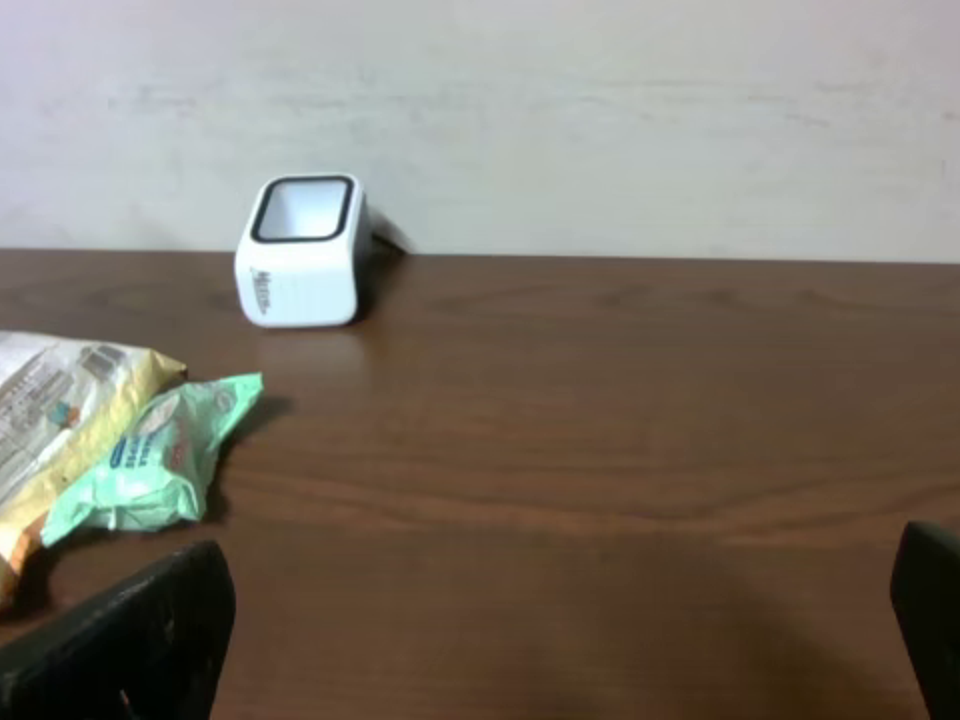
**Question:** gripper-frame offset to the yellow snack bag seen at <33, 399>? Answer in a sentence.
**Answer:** The hand-frame displacement from the fingertips to the yellow snack bag seen at <33, 399> is 26.9cm to the left, 8.6cm down and 22.0cm forward.

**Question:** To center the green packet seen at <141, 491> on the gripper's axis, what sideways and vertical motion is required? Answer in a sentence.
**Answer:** The in-plane displacement from the gripper axis to the green packet seen at <141, 491> amounts to 19.4cm to the left and 11.2cm down.

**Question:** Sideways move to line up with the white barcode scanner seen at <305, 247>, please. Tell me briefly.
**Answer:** Should be 18.1cm to the left.

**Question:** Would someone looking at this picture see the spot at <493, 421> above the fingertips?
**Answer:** Yes.

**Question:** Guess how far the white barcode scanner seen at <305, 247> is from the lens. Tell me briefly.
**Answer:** 47.2cm, roughly.

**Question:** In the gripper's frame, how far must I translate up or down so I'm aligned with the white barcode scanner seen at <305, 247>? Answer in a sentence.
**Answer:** For the arm to point straight at the white barcode scanner seen at <305, 247>, its up/down shift in the tool frame is 5.1cm down.

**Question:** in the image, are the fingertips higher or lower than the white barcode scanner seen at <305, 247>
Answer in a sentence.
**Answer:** In the image, the fingertips appear lower than the white barcode scanner seen at <305, 247>.

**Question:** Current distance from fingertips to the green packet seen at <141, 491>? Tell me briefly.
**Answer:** 28.6cm from the fingertips.

